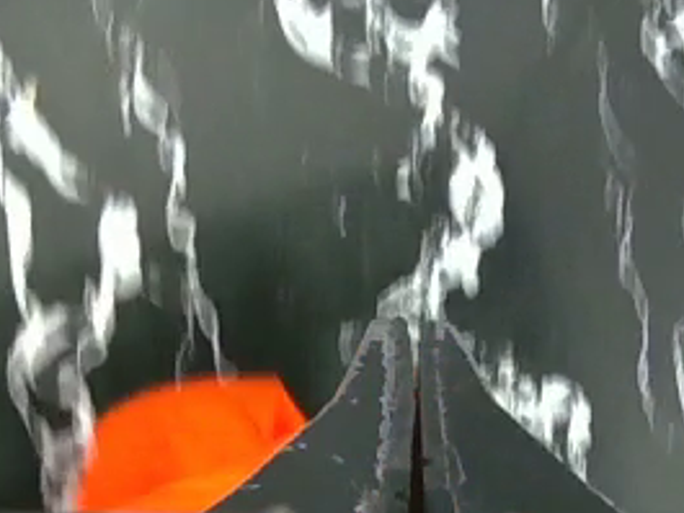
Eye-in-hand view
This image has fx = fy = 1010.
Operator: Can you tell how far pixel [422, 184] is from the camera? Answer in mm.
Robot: 305mm
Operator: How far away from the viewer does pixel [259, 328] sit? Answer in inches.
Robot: 11.5in
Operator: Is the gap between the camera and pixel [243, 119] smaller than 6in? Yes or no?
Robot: no
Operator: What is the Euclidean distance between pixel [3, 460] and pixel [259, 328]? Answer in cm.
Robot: 7.6cm
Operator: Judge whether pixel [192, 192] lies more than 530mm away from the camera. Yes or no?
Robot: no
